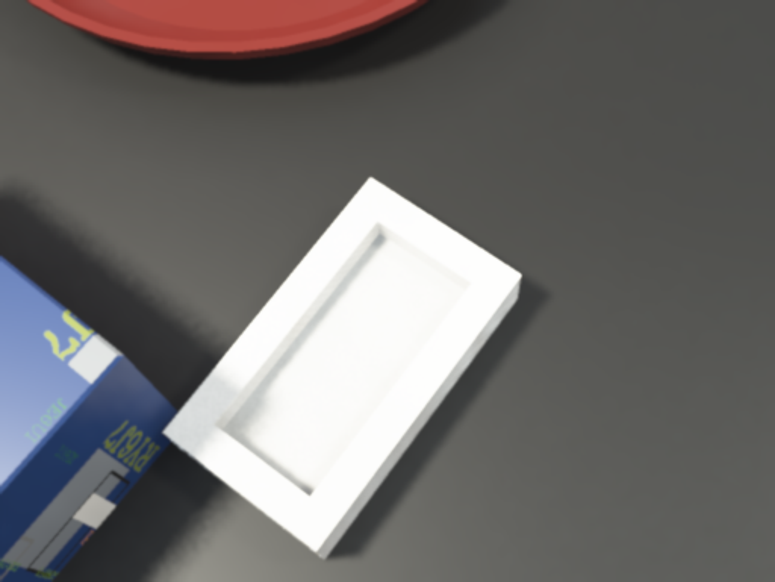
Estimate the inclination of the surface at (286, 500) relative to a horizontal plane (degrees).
0 deg.
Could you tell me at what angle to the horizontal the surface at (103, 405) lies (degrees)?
90 deg.
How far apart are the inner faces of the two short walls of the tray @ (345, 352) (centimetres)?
6.4 cm.
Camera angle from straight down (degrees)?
21 deg.
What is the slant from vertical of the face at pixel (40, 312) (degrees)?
90 deg.
